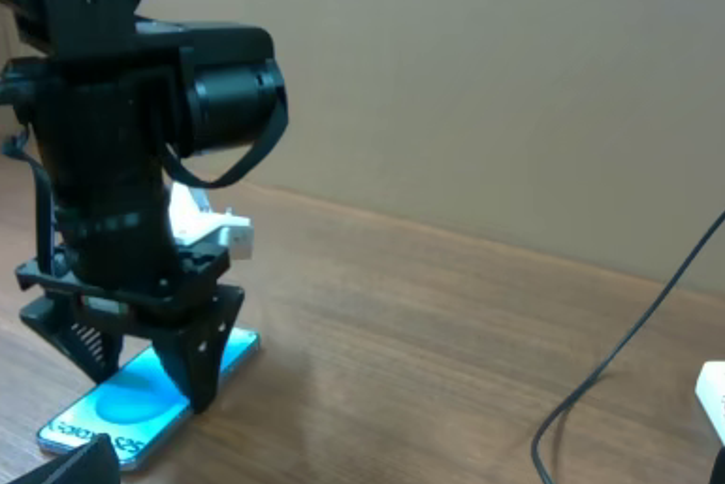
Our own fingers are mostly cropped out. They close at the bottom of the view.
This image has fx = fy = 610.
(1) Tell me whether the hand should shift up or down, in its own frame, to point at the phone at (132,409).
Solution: down
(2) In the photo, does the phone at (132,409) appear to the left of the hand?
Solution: yes
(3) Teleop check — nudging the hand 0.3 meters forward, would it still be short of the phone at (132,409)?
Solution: no
